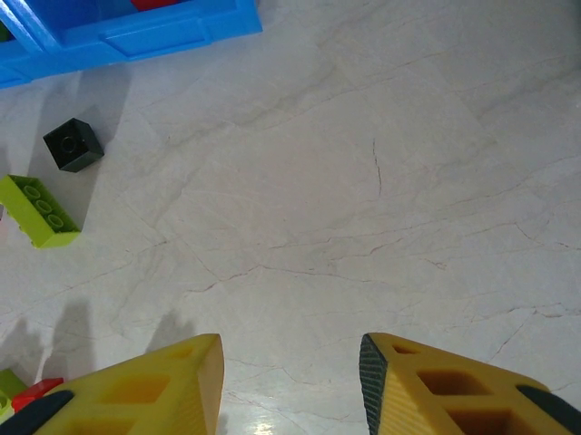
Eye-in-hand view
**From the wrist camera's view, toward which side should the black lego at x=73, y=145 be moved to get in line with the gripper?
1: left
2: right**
2

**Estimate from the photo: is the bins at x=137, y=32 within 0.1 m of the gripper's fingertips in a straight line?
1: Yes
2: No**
2

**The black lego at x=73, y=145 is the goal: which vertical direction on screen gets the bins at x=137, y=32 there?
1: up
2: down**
2

